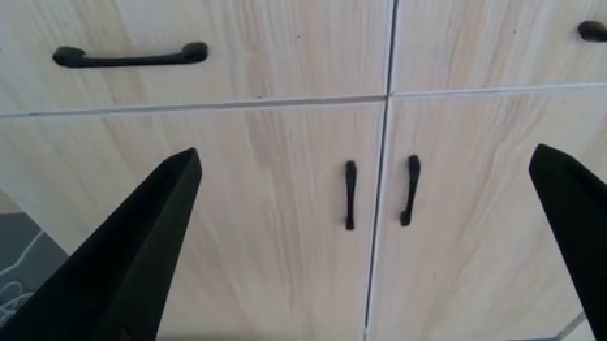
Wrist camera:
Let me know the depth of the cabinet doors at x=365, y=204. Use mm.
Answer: 605 mm
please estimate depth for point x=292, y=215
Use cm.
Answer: 62.5 cm
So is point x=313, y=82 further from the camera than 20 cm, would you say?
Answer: yes
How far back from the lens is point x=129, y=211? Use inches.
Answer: 3.7 in
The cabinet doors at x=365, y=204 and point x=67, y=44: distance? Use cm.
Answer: 39.8 cm
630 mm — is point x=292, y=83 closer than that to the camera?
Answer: yes
